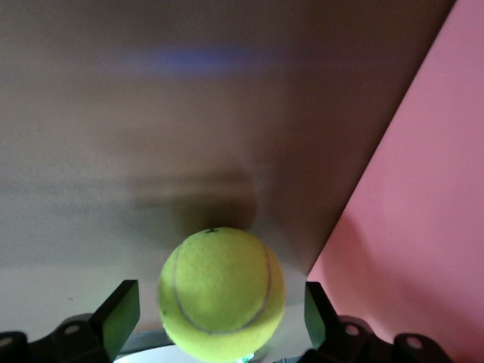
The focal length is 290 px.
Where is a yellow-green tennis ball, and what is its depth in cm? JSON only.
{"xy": [221, 285], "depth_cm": 12.3}
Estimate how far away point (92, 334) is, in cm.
10.3
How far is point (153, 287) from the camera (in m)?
0.199
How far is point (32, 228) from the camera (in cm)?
13.2
